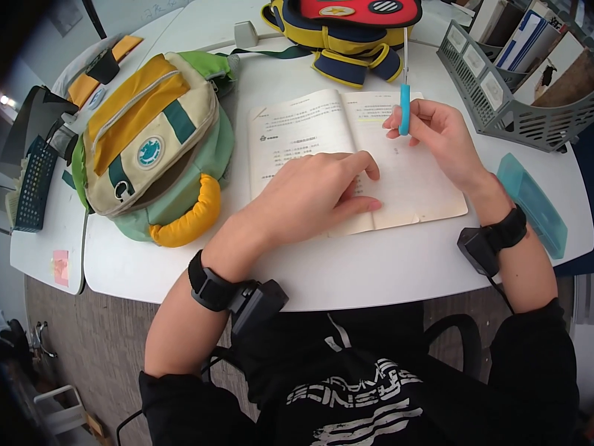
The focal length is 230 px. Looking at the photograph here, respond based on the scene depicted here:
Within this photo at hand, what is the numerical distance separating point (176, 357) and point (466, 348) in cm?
49.0

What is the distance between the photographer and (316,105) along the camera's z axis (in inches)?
11.39

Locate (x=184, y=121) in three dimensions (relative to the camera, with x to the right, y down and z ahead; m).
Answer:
(-0.139, -0.123, 0.234)

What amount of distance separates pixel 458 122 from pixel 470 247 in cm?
13.8

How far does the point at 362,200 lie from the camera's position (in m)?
0.234

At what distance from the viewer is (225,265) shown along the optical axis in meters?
0.193

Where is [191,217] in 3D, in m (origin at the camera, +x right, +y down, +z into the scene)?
(-0.118, -0.007, 0.236)

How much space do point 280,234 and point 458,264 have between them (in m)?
0.217

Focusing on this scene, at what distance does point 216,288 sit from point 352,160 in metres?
0.173

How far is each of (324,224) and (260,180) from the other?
0.114 meters

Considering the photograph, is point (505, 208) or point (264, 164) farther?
point (264, 164)

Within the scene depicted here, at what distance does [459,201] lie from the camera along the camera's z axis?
0.237 metres

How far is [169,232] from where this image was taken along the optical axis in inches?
9.12

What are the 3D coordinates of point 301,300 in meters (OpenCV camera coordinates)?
(0.004, 0.087, 0.245)

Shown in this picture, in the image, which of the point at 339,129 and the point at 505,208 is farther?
the point at 339,129

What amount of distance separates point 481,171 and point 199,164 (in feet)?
1.022

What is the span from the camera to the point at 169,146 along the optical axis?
0.770 ft

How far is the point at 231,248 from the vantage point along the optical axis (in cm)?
19.5

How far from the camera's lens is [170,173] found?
0.247 metres

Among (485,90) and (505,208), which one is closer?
(505,208)

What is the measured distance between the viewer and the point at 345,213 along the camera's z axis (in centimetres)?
22.9
